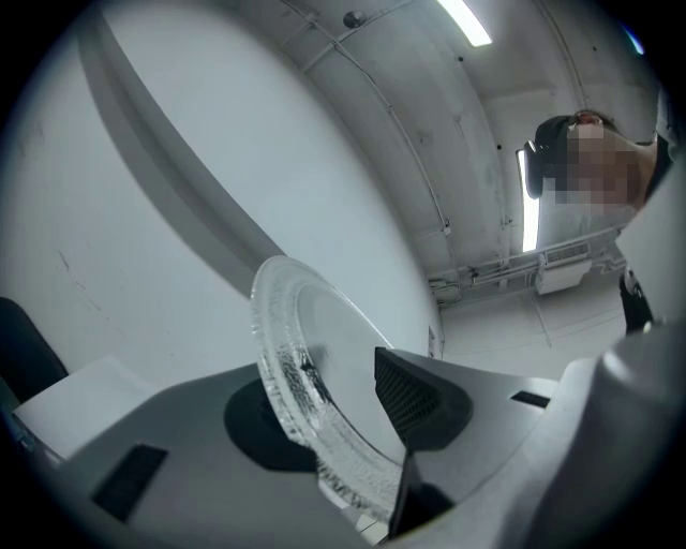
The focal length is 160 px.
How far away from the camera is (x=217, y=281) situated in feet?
1.573

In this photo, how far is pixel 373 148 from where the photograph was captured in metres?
1.483

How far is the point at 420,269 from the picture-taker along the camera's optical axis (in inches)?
86.81

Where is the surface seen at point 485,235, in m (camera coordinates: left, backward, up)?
(-2.030, -1.906, 0.545)

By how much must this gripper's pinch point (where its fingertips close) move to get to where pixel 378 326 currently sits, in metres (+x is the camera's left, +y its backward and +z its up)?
(-0.193, -0.832, -0.273)

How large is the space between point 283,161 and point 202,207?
39.8 cm

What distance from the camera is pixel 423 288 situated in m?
2.127

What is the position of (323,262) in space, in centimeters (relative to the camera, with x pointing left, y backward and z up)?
(9.7, -69.2, 4.5)

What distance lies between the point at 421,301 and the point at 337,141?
1.925 m

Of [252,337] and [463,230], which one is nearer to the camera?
[252,337]

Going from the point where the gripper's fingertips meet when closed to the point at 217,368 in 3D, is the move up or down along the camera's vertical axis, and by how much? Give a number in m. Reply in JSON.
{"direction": "down", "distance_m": 0.262}

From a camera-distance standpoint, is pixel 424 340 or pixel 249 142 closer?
pixel 249 142

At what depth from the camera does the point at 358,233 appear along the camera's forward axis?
100.3 centimetres

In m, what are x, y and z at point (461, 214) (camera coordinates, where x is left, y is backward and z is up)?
(-1.566, -1.856, 0.782)

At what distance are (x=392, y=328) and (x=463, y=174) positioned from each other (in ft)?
6.413

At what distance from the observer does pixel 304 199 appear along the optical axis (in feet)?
2.236

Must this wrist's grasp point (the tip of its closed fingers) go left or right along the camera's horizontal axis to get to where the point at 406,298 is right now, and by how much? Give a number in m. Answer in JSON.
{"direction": "right", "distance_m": 0.564}

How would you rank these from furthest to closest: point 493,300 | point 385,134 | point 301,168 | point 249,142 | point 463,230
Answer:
point 493,300
point 463,230
point 385,134
point 301,168
point 249,142

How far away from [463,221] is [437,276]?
0.934 metres

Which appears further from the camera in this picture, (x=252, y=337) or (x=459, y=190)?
(x=459, y=190)

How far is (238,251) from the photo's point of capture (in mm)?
561

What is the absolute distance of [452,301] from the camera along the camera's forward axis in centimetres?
276.1

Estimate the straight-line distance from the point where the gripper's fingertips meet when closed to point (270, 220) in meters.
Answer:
0.548

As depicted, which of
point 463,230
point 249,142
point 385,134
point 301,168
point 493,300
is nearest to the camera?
point 249,142

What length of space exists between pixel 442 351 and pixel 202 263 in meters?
3.156

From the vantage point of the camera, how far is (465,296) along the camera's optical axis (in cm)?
271.0

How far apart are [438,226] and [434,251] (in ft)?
1.436
